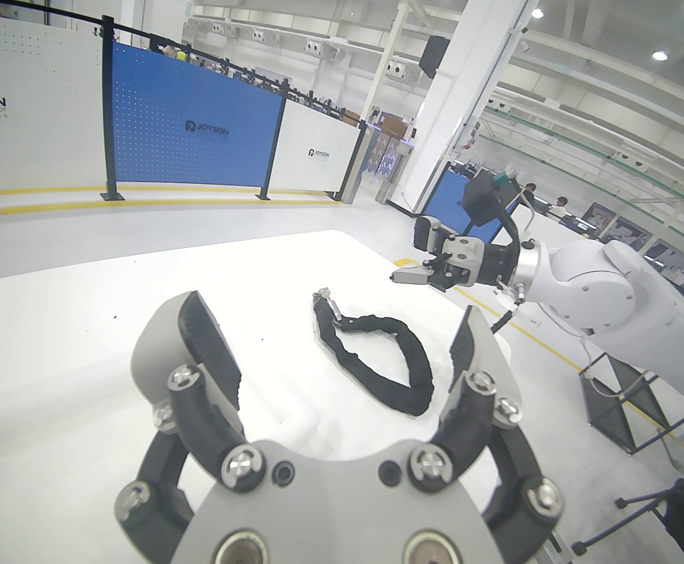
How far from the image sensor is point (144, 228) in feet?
5.74

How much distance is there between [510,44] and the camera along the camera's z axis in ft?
10.18

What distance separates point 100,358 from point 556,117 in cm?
595.1

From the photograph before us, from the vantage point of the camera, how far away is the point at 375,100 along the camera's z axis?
447.3cm

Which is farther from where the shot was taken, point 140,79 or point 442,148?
point 442,148

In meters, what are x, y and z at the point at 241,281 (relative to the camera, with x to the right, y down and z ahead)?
(-0.161, -0.017, 0.436)

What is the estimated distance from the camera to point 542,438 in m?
1.41

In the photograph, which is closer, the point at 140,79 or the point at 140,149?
the point at 140,79

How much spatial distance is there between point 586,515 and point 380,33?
646.8 centimetres

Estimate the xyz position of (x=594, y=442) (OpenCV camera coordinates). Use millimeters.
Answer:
(1663, 967, 1478)

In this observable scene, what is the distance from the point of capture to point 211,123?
2.13m

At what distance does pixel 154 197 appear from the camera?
7.038 feet

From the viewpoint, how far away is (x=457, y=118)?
357.8 cm

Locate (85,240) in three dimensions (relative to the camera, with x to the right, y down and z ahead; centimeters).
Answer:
(-151.6, -31.5, 146.0)

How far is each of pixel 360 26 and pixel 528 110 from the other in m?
3.28

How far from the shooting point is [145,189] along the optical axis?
2.19m

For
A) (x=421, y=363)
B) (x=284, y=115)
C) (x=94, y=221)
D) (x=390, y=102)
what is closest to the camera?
(x=421, y=363)

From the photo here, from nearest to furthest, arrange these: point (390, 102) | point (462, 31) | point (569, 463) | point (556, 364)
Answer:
point (569, 463) → point (556, 364) → point (462, 31) → point (390, 102)

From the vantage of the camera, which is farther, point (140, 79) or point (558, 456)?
point (140, 79)

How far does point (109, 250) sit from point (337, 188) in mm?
2961

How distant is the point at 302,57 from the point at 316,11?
80.5cm

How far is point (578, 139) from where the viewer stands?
12.543ft

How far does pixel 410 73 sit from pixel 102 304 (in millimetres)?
5748
